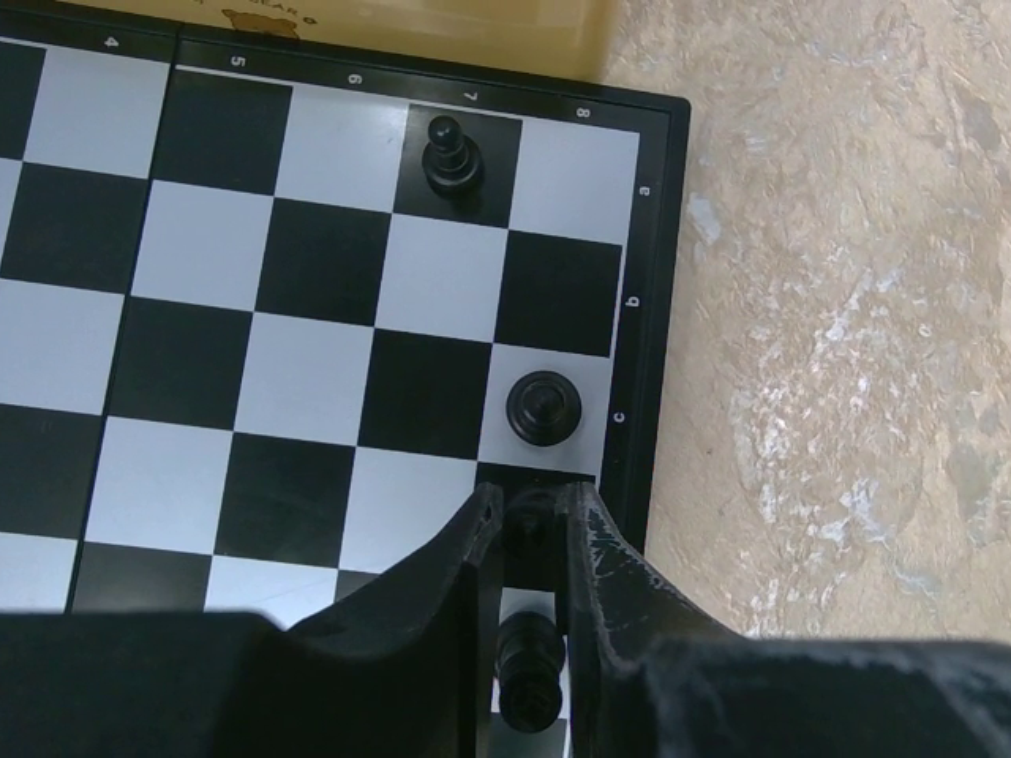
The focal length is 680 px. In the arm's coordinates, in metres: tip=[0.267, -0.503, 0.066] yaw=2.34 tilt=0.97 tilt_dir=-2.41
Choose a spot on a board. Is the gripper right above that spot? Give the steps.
Board: pixel (225, 330)
Going straight down, the gripper lands at: (541, 497)
Gap right in the image ≈ -0.083 m
Gap up in the image ≈ 0.043 m
Image right, in the arm's axes = (cos(yaw), sin(yaw)) = (cos(2.34), sin(2.34)) = (-0.696, 0.718)
Image up, in the arm's axes = (-sin(yaw), cos(yaw)) = (-0.718, -0.696)
Move = gap right * image right + gap up * image up = -0.083 * (-0.696, 0.718) + 0.043 * (-0.718, -0.696) = (0.027, -0.090) m
New position = tip + move = (0.267, -0.503) + (0.027, -0.090) = (0.294, -0.593) m
Length of the move = sqrt(0.027^2 + (-0.090)^2) = 0.094 m
Lined up (within 0.02 m)? 0.094 >= 0.02, so no
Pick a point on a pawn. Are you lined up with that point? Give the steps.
Pawn: pixel (452, 158)
Going straight down, the gripper lands at: (541, 497)
Gap right in the image ≈ -0.023 m
Gap up in the image ≈ 0.085 m
Image right, in the arm's axes = (cos(yaw), sin(yaw)) = (cos(2.34), sin(2.34)) = (-0.696, 0.718)
Image up, in the arm's axes = (-sin(yaw), cos(yaw)) = (-0.718, -0.696)
Move = gap right * image right + gap up * image up = -0.023 * (-0.696, 0.718) + 0.085 * (-0.718, -0.696) = (-0.045, -0.076) m
New position = tip + move = (0.267, -0.503) + (-0.045, -0.076) = (0.222, -0.579) m
Length of the move = sqrt((-0.045)^2 + (-0.076)^2) = 0.088 m
Lined up (within 0.02 m)? 0.088 >= 0.02, so no
